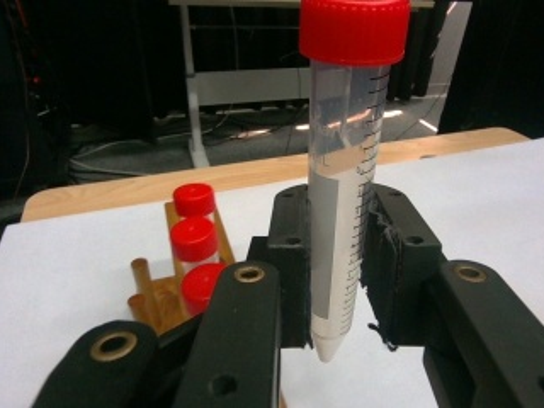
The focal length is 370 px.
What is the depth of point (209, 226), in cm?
16.6
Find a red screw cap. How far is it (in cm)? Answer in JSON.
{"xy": [192, 196], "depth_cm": 18.5}
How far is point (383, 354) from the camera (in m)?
0.27
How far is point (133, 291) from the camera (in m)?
0.30
